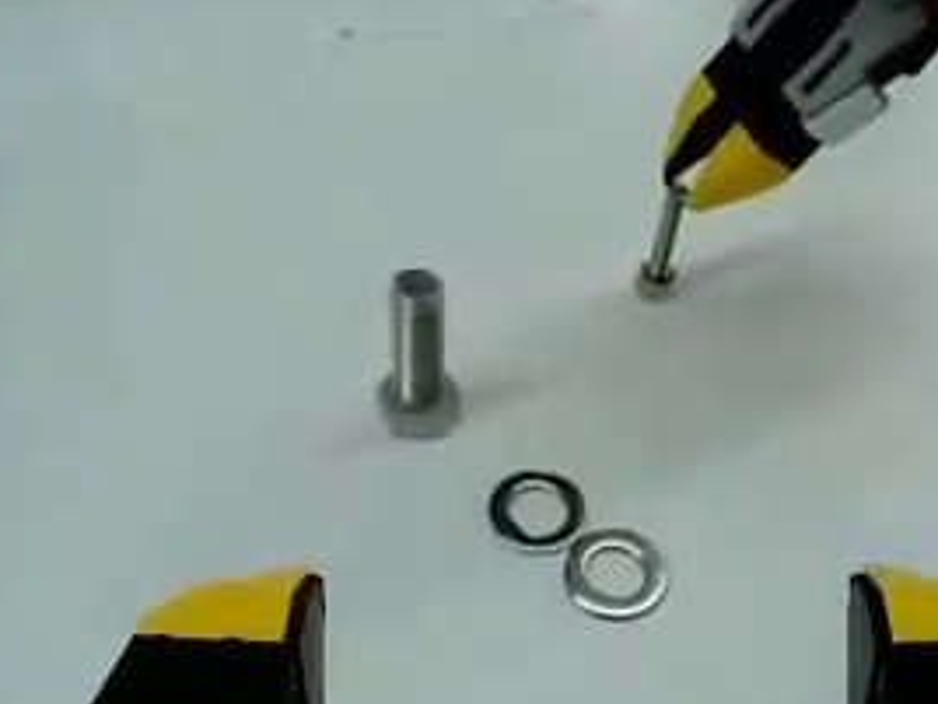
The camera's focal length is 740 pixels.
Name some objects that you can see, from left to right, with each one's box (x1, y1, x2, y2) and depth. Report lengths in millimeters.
large metal bolt: [378, 266, 462, 438], 278 mm
silver metal washer: [564, 529, 668, 620], 254 mm

